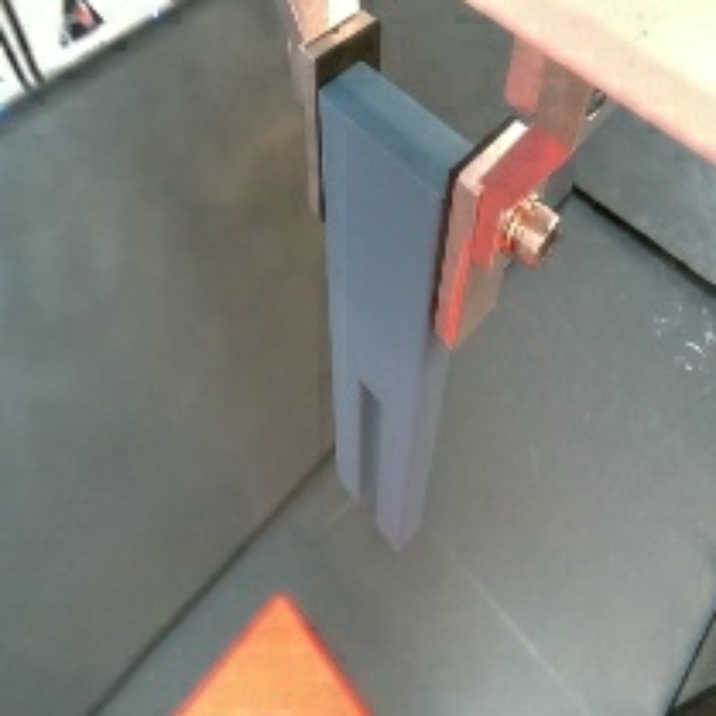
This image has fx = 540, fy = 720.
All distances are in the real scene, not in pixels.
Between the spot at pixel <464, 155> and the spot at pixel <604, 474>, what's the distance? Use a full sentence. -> Taking depth into account, the spot at pixel <464, 155> and the spot at pixel <604, 474> are 10.6 in apart.
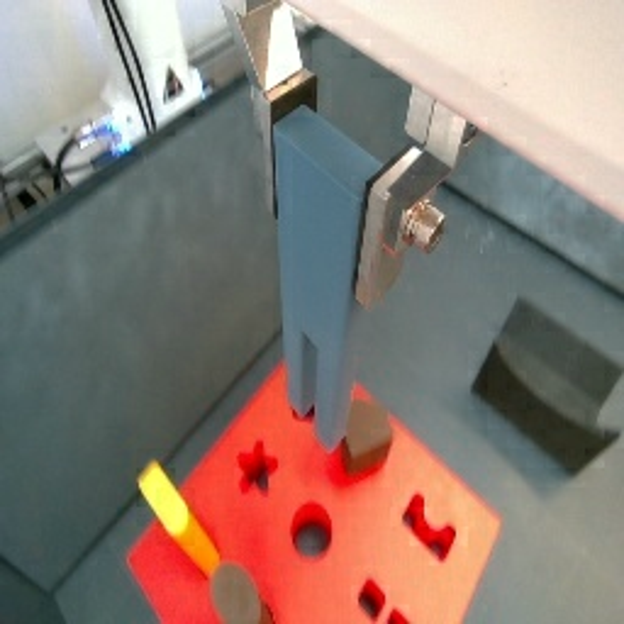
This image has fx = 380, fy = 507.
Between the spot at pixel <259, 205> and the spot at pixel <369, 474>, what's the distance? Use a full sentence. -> Taking depth into account, the spot at pixel <259, 205> and the spot at pixel <369, 474> are 10.4 in apart.
